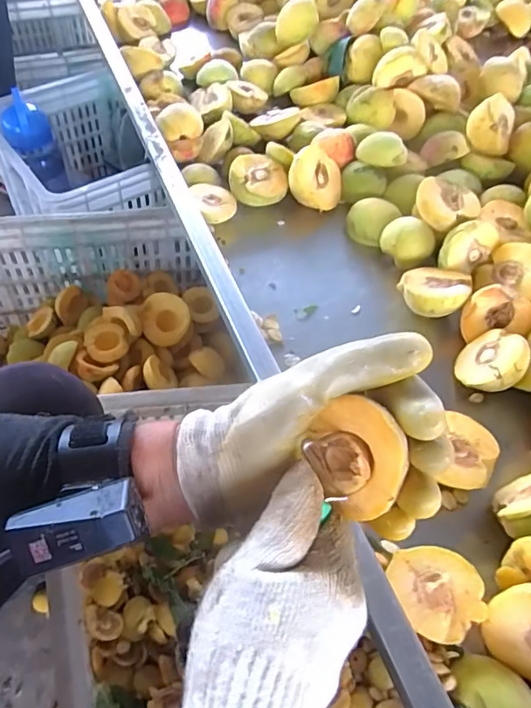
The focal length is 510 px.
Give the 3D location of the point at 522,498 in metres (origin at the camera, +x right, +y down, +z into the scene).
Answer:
(0.182, 0.105, 0.388)

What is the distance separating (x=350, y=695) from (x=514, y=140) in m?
0.66

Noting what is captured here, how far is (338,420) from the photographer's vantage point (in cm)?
26.5

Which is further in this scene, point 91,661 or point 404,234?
point 404,234

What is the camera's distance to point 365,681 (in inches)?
21.69

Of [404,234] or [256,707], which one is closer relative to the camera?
[256,707]

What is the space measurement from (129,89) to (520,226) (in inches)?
19.96

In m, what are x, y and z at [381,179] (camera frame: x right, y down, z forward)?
(0.132, -0.205, 0.631)

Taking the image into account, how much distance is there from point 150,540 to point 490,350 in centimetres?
39.5

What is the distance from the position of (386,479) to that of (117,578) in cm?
38.3

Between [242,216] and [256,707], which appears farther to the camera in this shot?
[242,216]

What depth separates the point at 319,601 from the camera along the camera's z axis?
224mm

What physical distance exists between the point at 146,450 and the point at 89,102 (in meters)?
1.06

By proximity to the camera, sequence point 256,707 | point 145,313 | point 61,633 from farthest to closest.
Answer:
1. point 145,313
2. point 61,633
3. point 256,707

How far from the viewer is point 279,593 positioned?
0.22m

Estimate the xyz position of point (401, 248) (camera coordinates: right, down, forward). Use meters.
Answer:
(0.139, -0.110, 0.562)

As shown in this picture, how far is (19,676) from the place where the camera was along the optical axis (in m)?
0.64

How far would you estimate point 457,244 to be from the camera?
54.1 cm

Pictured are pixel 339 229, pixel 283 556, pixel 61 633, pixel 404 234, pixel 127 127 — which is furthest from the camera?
pixel 127 127

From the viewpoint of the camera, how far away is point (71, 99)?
1066 mm

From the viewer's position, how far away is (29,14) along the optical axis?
133.4cm

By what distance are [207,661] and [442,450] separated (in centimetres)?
14.1

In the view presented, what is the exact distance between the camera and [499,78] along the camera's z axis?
747mm
